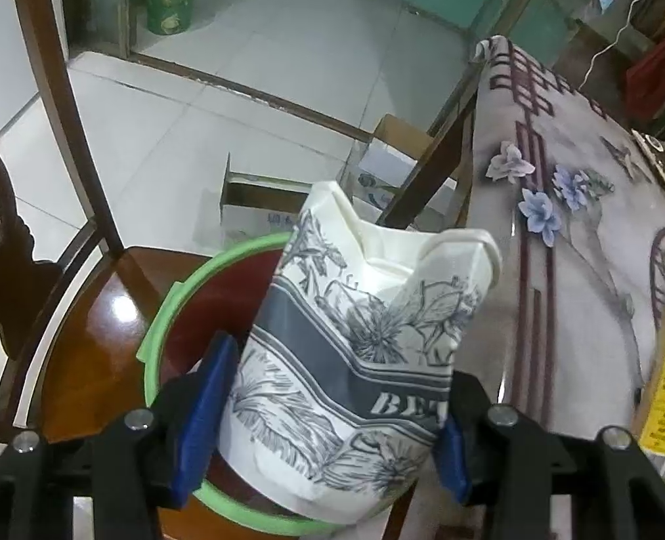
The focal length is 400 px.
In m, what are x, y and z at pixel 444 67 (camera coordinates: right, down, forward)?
(0.592, -1.042, 1.854)

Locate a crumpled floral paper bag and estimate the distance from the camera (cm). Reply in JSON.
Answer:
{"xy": [358, 370], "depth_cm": 9.0}

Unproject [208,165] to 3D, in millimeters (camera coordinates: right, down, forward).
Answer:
(-380, -318, 1166)

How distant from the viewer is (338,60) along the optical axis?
5.273 feet

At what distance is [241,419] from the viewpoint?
9.3cm

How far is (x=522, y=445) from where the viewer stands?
69 mm

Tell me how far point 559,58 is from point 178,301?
50.51 inches

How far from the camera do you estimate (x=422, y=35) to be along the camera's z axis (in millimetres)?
1966

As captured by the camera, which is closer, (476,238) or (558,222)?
(476,238)

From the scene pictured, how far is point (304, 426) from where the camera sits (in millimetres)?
86

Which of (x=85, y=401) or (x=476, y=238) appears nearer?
(x=476, y=238)

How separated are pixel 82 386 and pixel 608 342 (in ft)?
2.043

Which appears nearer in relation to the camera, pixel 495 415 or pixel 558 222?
pixel 495 415

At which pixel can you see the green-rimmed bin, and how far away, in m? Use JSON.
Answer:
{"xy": [173, 304], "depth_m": 0.300}

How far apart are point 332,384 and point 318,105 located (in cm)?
147.5

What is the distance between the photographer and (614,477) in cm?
5.4

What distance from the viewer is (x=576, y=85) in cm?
95.8

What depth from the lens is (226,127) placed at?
4.111 ft

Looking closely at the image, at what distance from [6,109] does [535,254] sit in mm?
1530
